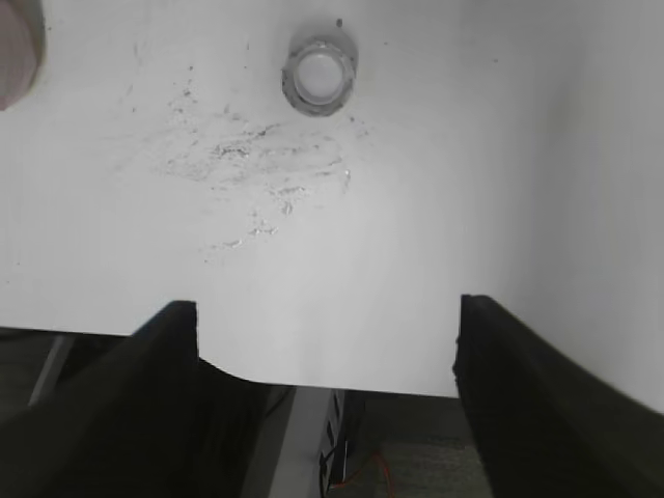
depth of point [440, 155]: 0.229 m.
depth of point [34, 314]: 0.278 m.
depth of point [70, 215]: 0.253 m.
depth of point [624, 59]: 0.207 m.
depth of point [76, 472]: 0.066 m.
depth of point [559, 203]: 0.235 m.
